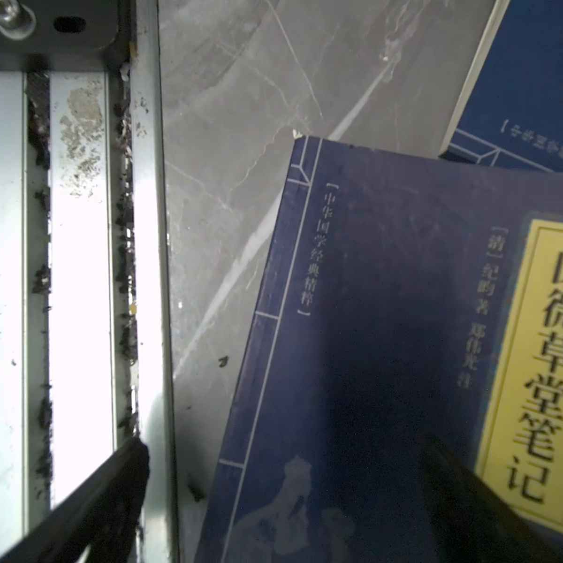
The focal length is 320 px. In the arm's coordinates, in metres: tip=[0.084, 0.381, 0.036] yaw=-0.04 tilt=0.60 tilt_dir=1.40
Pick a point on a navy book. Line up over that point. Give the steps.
Navy book: pixel (476, 303)
Spot straight below the gripper: (272, 434)
Gap right in the image ≈ 0.068 m
Gap up in the image ≈ 0.042 m
Image right, in the arm's axes = (cos(yaw), sin(yaw)) = (cos(-0.04), sin(-0.04)) = (0.999, -0.040)
Image up, in the arm's axes = (-sin(yaw), cos(yaw)) = (0.040, 0.999)
Move = gap right × image right + gap up × image up = 0.068 × (0.999, -0.040) + 0.042 × (0.040, 0.999) = (0.070, 0.039) m
Goal = tip + move = (0.084, 0.381) + (0.070, 0.039) = (0.154, 0.420) m
Distance to move = √(0.070² + 0.039²) = 0.080 m
Lined up already (within 0.02 m)? 0.080 ≥ 0.02, so no
